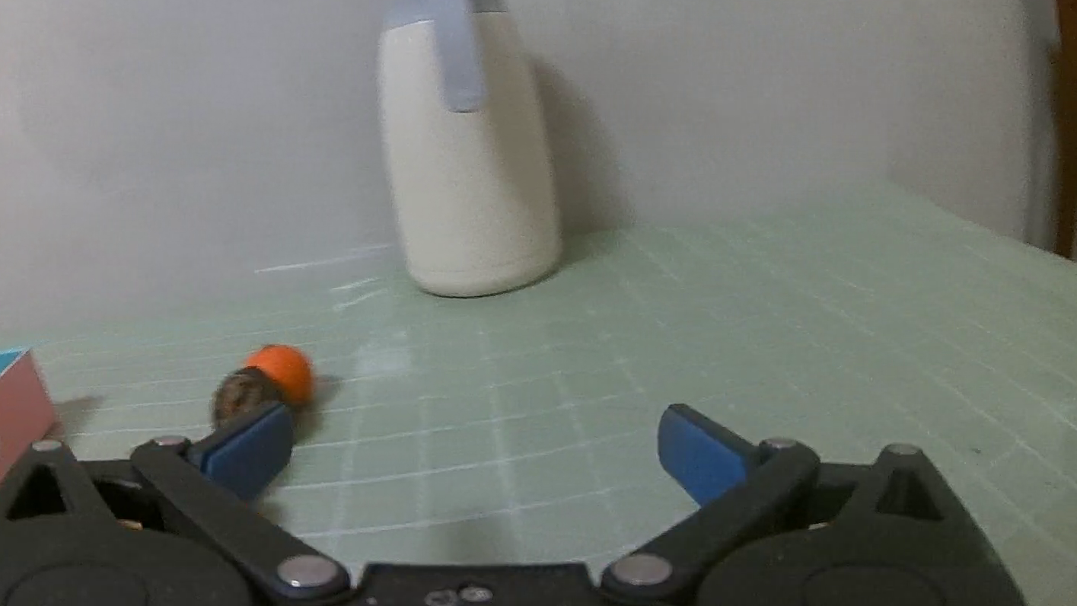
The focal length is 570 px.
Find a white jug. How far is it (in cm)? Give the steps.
Position in the image: (472, 177)
Opposite edges: (383, 131), (539, 102)
Size in the image = √((539 - 383)² + (131 - 102)²) = 159 px
True size ≈ 11.8 cm
Depth = focal length · true size / size in the image = 570 · 11.8 / 159 = 42.3 cm
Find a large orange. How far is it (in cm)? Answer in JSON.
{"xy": [285, 363], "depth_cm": 29.2}
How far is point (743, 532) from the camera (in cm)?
6.2
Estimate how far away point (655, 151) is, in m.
0.521
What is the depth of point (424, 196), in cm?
40.5
